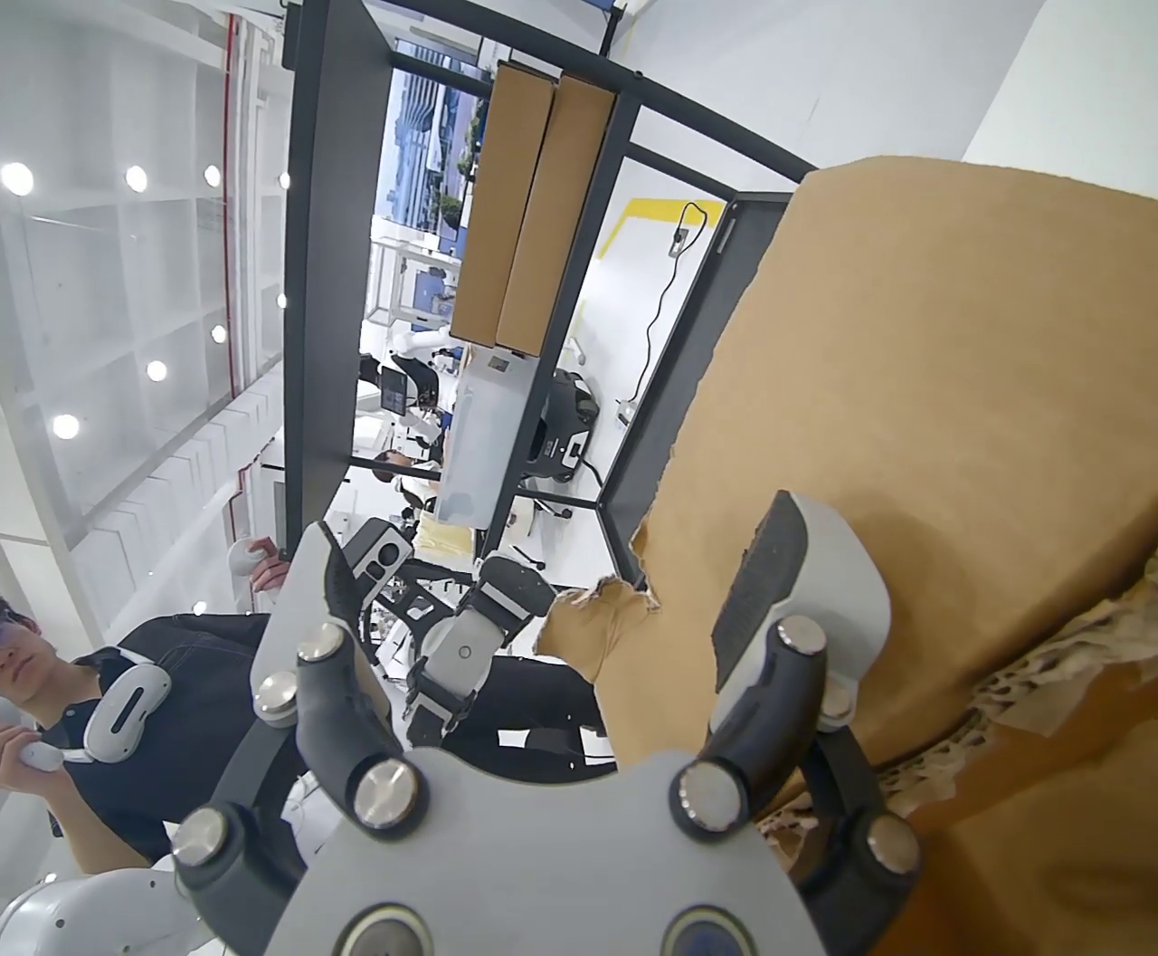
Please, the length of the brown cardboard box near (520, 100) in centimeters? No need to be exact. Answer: 29 cm
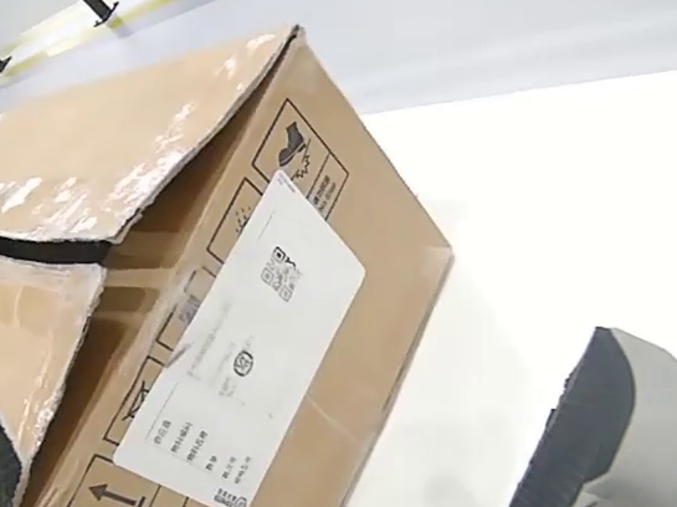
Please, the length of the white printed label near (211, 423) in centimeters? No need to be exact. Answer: 12 cm
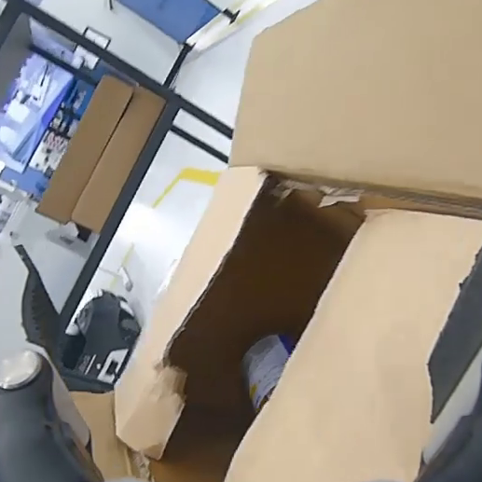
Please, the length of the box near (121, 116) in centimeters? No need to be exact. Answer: 28 cm
